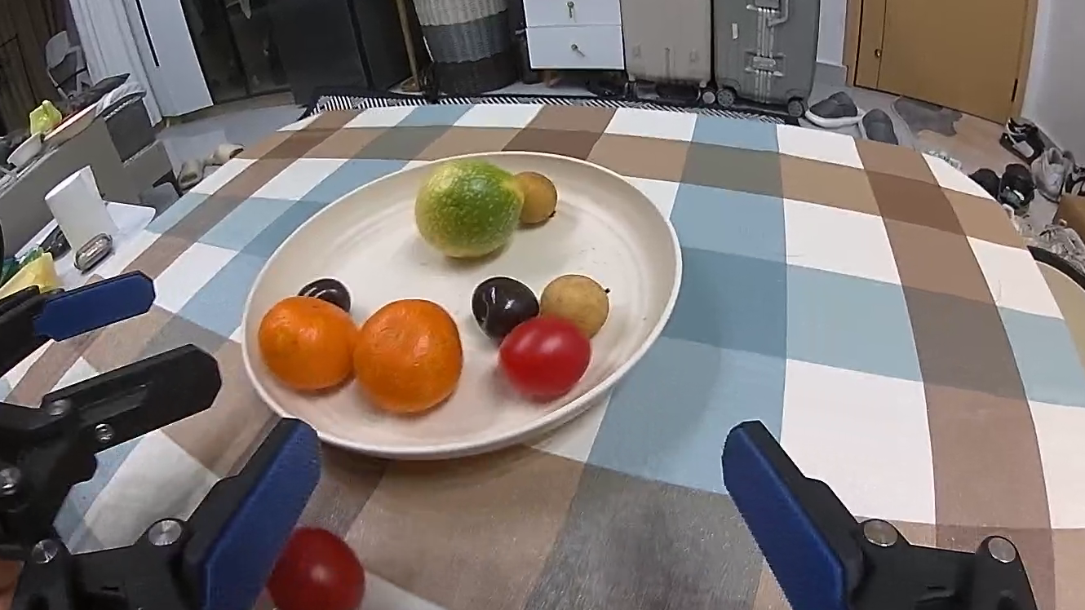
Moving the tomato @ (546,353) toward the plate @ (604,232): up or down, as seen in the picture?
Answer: Up.
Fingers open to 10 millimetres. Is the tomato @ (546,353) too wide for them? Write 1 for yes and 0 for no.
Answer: 1
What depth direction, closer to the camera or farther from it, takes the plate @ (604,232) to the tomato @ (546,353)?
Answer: Closer.
